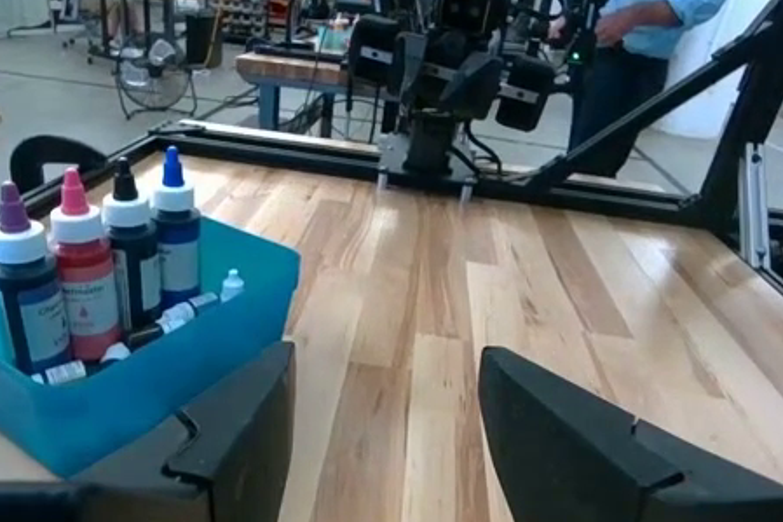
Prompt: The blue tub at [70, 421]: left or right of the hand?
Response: Left

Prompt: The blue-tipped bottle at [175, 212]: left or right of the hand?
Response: Left

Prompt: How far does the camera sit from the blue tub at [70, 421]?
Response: 25.2 centimeters

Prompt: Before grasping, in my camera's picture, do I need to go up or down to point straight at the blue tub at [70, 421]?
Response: Down

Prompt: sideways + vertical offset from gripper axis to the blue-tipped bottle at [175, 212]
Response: 12.8 centimeters left, 3.3 centimeters down

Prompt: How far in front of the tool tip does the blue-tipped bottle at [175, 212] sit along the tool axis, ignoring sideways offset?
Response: 27.6 centimeters

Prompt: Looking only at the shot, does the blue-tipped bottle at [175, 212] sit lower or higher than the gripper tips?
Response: Higher

